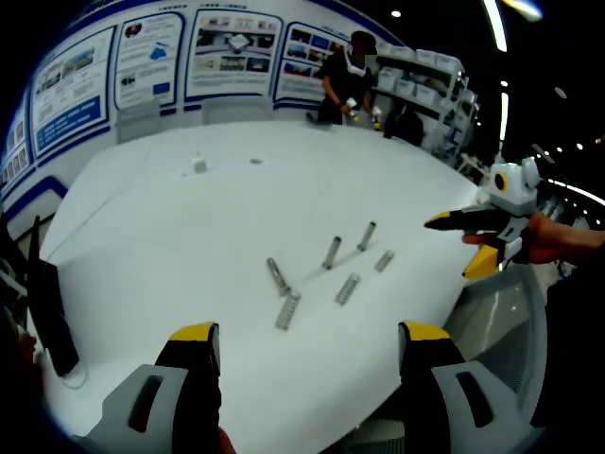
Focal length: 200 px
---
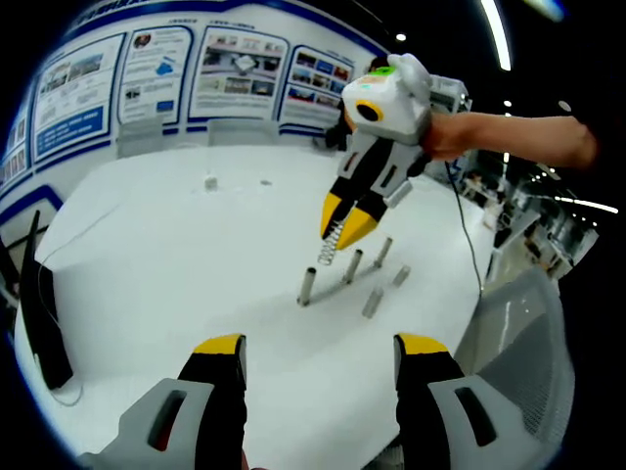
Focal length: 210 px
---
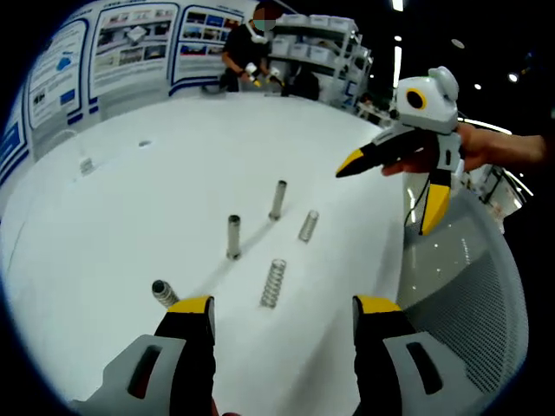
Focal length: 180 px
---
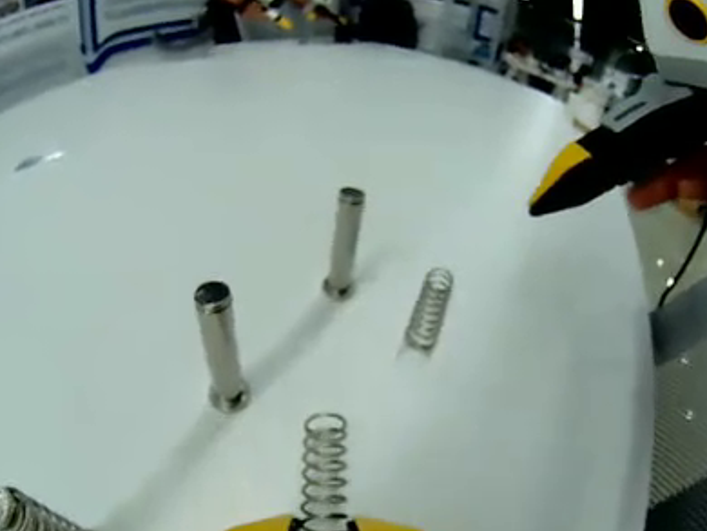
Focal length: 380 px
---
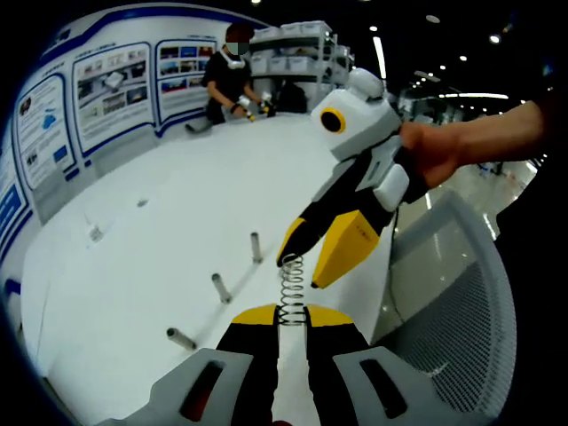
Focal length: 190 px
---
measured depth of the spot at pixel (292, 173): 54.9 cm
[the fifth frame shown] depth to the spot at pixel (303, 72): 175.4 cm
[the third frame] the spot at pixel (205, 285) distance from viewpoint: 16.4 cm
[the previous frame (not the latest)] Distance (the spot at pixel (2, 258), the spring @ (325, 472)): 26.1 cm
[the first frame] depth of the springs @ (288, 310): 23.8 cm
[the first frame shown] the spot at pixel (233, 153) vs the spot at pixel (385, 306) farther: The spot at pixel (233, 153)
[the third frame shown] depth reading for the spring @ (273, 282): 18.3 cm
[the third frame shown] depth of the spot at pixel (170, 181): 26.5 cm
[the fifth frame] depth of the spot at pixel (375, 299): 24.1 cm
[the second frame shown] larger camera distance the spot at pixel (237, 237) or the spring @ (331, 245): The spot at pixel (237, 237)
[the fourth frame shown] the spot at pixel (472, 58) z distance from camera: 298.6 cm
